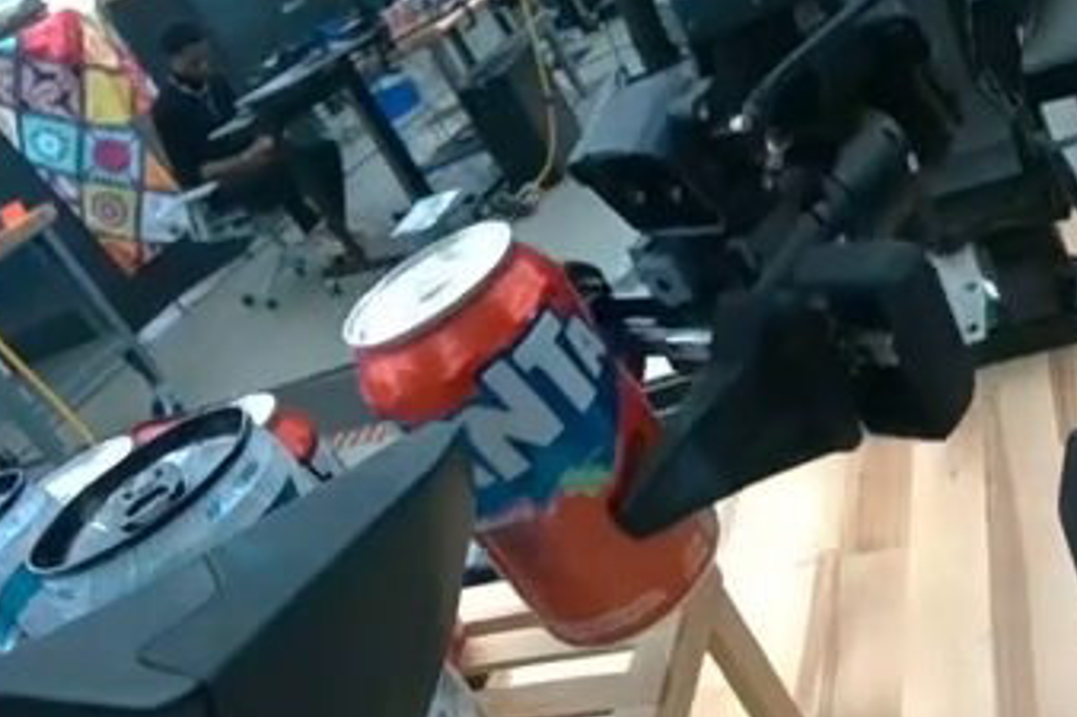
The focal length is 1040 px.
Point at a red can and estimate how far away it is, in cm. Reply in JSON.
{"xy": [479, 345], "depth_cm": 26.5}
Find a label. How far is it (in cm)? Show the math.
Pixel: (533, 422)
Edge pixels: (522, 336), (561, 494)
Size in pixels = sqrt((561 - 522)^2 + (494 - 336)^2) = 163 px
True size: about 4.5 cm
Distance from the camera = focal length * true size / size in pixels = 1040 * 4.5 / 163 = 28.7 cm
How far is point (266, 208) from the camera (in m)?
4.453
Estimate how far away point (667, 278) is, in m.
0.356
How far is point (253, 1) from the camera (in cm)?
430.4
